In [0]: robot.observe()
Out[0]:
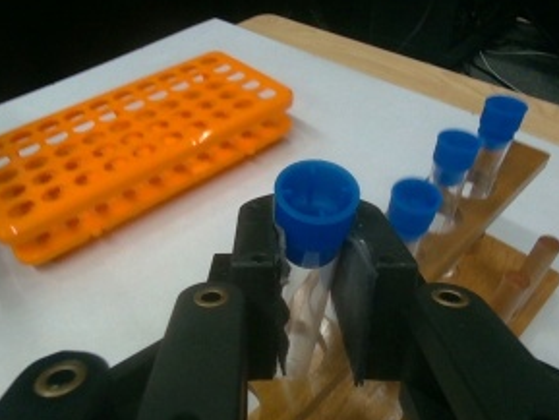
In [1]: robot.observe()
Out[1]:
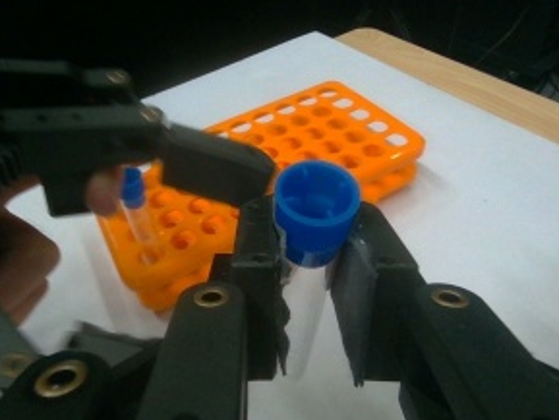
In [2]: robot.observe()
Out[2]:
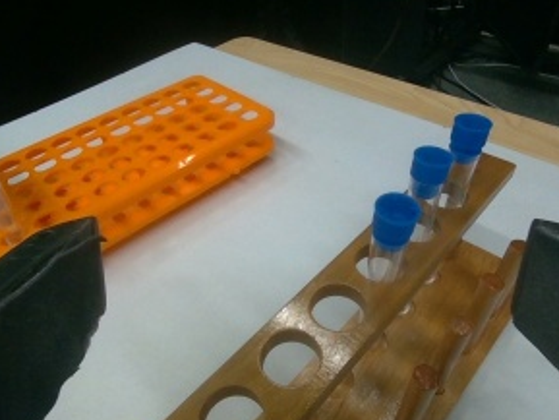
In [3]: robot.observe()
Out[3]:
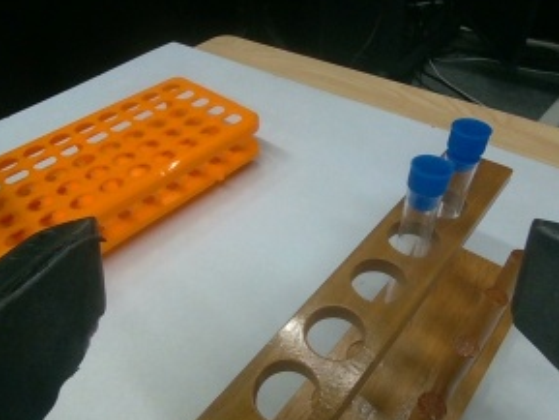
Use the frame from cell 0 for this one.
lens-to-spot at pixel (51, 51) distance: 90.3 cm
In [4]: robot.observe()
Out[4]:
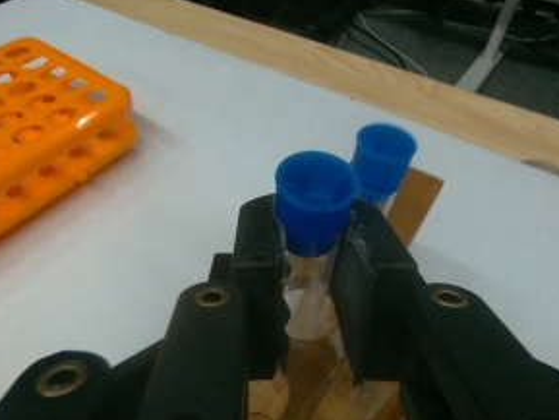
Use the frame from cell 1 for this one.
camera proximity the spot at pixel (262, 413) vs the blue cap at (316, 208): The blue cap at (316, 208)
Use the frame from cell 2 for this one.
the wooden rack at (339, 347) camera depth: 15.9 cm
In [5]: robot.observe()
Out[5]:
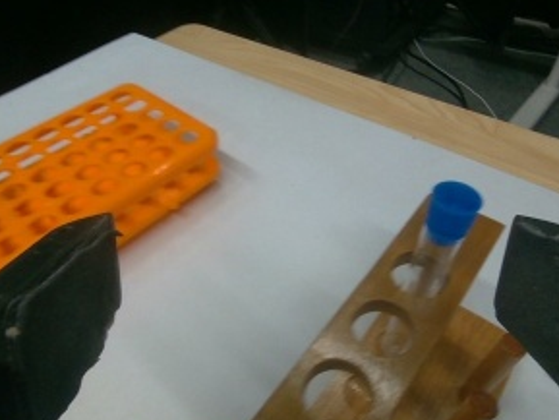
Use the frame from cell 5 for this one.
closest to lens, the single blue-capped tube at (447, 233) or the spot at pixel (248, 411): The single blue-capped tube at (447, 233)
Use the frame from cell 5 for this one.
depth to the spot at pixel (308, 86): 47.1 cm
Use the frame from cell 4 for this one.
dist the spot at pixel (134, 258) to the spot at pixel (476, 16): 198.9 cm
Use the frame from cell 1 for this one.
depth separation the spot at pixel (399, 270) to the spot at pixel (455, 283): 22.1 cm
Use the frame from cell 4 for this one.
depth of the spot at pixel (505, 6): 138.4 cm
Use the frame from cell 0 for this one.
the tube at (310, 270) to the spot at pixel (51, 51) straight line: 103.3 cm
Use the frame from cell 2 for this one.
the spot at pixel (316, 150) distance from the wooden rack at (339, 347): 26.7 cm
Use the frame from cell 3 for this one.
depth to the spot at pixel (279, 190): 35.2 cm
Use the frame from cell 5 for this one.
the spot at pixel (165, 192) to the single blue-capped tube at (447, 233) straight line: 21.2 cm
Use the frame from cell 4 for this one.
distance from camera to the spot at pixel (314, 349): 9.8 cm
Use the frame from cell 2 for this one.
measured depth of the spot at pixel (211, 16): 136.6 cm
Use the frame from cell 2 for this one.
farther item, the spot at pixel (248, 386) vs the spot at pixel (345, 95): The spot at pixel (345, 95)
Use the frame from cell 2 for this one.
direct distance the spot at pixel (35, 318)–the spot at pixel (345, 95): 44.9 cm
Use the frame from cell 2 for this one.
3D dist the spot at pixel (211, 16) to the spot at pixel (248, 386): 141.8 cm
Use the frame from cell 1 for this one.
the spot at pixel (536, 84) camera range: 154.5 cm
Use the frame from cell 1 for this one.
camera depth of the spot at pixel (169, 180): 15.3 cm
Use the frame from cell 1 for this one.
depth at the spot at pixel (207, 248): 26.5 cm
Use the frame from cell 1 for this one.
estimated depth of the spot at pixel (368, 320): 7.6 cm
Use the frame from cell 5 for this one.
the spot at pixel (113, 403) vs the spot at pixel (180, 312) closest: The spot at pixel (113, 403)
